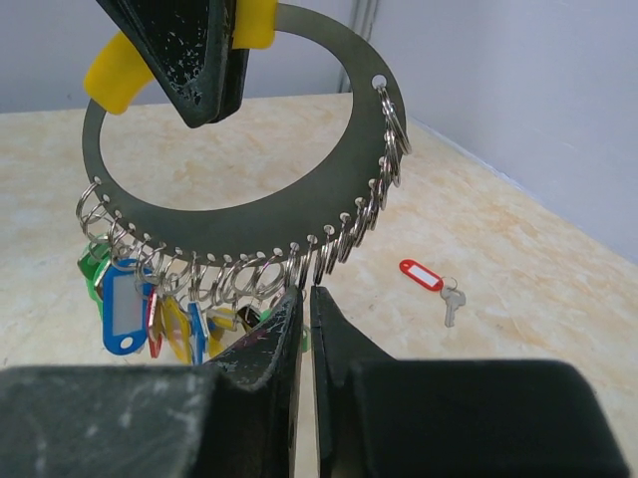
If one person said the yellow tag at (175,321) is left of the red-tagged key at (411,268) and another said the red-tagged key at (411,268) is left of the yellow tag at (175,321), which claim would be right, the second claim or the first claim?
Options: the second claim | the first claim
the first claim
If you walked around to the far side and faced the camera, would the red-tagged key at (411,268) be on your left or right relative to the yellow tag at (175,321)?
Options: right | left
left
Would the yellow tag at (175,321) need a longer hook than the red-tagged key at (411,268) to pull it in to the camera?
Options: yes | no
no
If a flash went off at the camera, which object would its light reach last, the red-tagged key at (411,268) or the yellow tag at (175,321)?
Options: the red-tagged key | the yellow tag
the red-tagged key
